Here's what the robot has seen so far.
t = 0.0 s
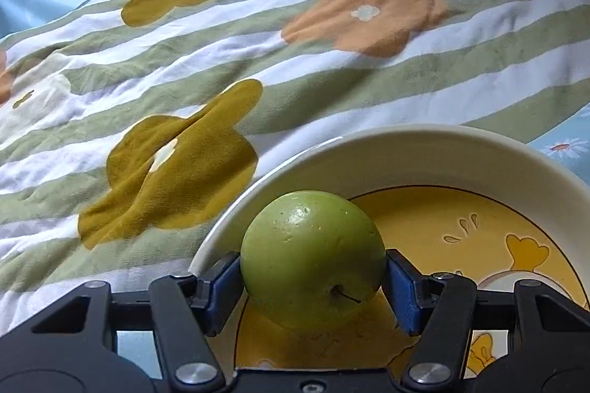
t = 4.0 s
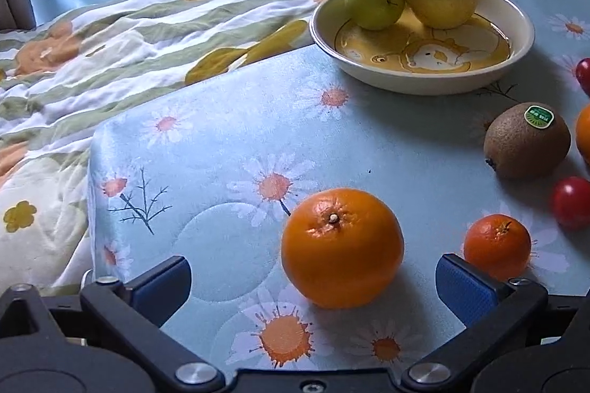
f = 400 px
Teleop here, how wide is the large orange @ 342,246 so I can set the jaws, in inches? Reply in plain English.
About 2.3 inches.
